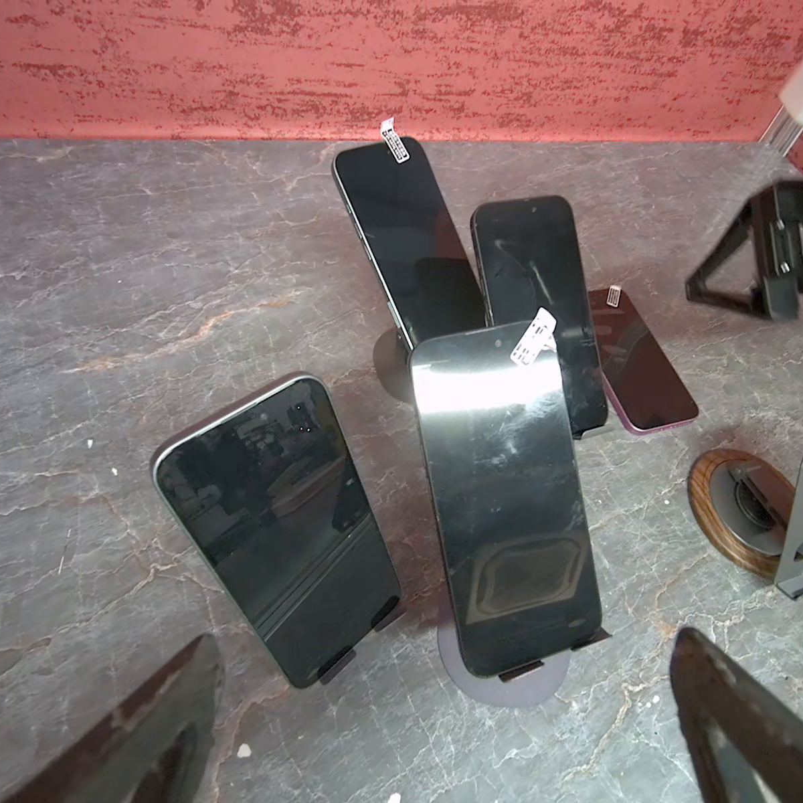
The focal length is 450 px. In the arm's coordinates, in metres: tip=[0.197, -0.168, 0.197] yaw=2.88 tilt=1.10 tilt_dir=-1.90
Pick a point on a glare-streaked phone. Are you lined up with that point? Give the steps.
Glare-streaked phone: pixel (503, 500)
Going straight down, the gripper lands at: (395, 717)
Error right in the picture: about 0.040 m
Error up in the picture: about 0.073 m
Picture right, in the arm's axes = (cos(yaw), sin(yaw)) = (cos(2.88), sin(2.88)) = (-0.966, 0.259)
Picture up, in the arm's axes = (-sin(yaw), cos(yaw)) = (-0.259, -0.966)
Move = error right * picture right + error up * picture up = 0.040 * (-0.966, 0.259) + 0.073 * (-0.259, -0.966) = (-0.058, -0.060) m
Target = tip + move = (0.197, -0.168) + (-0.058, -0.060) = (0.139, -0.228) m
Distance to move = sqrt((-0.058)^2 + (-0.060)^2) = 0.083 m
Lined up (within 0.02 m)? 0.083 >= 0.02, so no
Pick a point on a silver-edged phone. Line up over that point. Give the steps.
Silver-edged phone: pixel (278, 529)
Going straight down, the gripper lands at: (395, 717)
Error right in the picture: about -0.059 m
Error up in the picture: about 0.059 m
Picture right, in the arm's axes = (cos(yaw), sin(yaw)) = (cos(2.88), sin(2.88)) = (-0.966, 0.259)
Picture up, in the arm's axes = (-sin(yaw), cos(yaw)) = (-0.259, -0.966)
Move = error right * picture right + error up * picture up = -0.059 * (-0.966, 0.259) + 0.059 * (-0.259, -0.966) = (0.042, -0.072) m
Target = tip + move = (0.197, -0.168) + (0.042, -0.072) = (0.239, -0.240) m
Distance to move = sqrt(0.042^2 + (-0.072)^2) = 0.083 m
Lined up already (within 0.02 m)? 0.083 >= 0.02, so no
